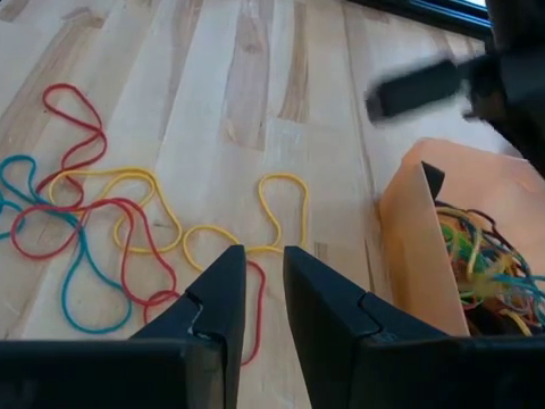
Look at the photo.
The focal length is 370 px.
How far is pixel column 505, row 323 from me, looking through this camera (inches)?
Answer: Its depth is about 9.9in.
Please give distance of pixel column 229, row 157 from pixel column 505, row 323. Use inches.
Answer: My estimate is 9.0in.
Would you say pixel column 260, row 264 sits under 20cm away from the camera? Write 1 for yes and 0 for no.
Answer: 0
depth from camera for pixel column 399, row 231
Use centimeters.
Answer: About 29.5cm.
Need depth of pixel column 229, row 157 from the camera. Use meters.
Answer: Depth: 0.312m.
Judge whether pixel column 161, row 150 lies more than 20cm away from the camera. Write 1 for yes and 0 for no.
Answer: 1
